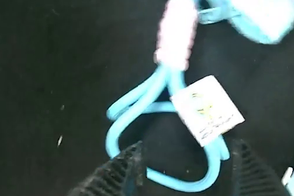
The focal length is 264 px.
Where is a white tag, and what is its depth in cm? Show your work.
Position in the image: (207, 109)
Edge pixels: (191, 85), (221, 133)
Apparent span = √((221 − 191)² + (133 − 85)²) = 57 px
Physical span ≈ 3.2 cm
Depth = focal length × physical span ÷ apparent span = 264 × 3.2 ÷ 57 = 14.8 cm
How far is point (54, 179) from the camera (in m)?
0.168
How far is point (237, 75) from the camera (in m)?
0.155
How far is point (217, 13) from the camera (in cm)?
14.5
